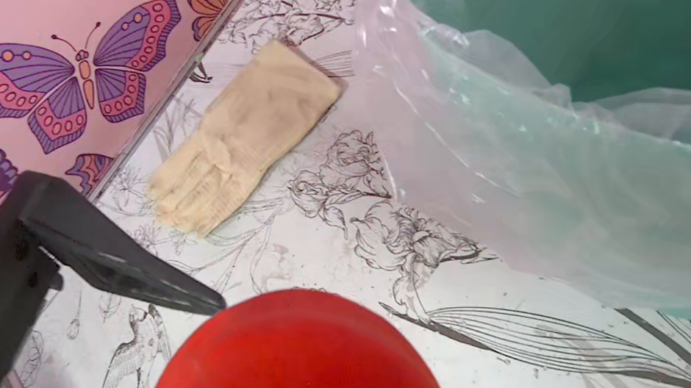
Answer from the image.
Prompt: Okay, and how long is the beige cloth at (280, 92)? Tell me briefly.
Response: 243 mm end to end.

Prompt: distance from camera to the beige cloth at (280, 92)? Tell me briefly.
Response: Close to 580 mm.

